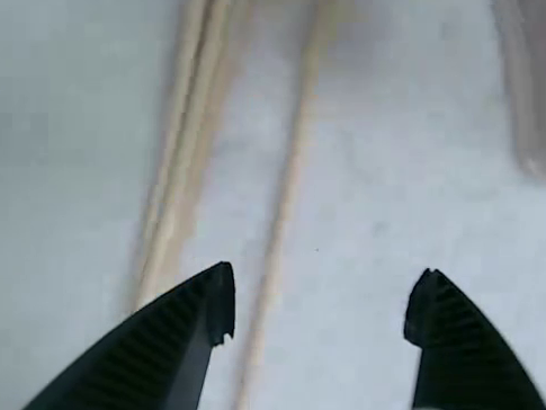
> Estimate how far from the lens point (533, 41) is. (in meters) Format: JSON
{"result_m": 0.193}
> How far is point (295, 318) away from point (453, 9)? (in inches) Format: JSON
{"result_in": 5.1}
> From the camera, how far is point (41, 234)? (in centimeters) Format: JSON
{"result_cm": 17.7}
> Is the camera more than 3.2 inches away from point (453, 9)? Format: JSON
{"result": true}
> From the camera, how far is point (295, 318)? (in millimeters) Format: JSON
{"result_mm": 202}
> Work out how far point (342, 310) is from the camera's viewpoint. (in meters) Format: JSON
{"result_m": 0.205}
